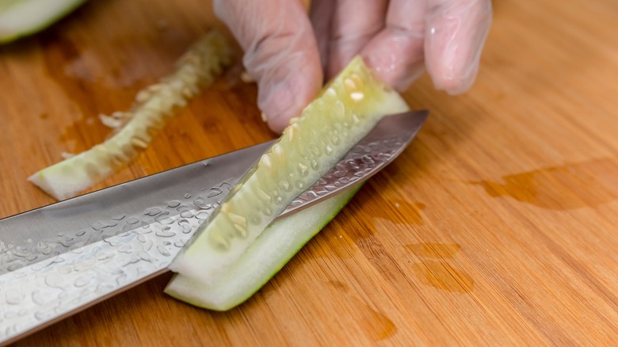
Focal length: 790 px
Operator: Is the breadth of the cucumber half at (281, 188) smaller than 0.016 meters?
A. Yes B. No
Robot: B.
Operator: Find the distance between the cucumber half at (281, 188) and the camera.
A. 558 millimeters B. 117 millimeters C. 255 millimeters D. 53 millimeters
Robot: C.
